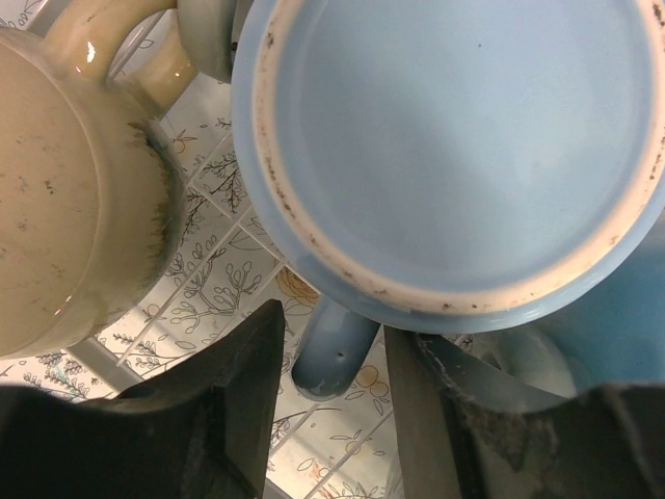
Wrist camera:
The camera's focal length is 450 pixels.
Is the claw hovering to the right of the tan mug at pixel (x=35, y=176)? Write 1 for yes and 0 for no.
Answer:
1
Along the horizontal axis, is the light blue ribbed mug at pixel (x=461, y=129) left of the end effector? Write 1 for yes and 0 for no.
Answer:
0
